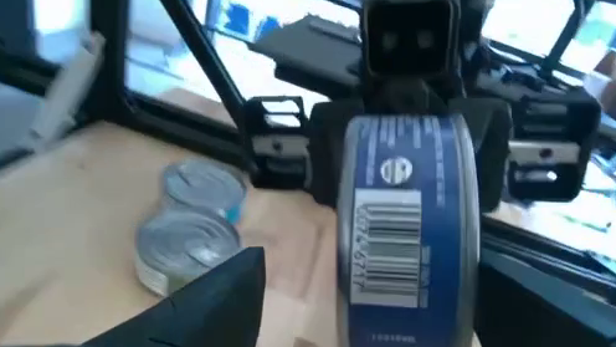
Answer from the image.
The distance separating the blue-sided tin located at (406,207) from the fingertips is 0.023 metres.
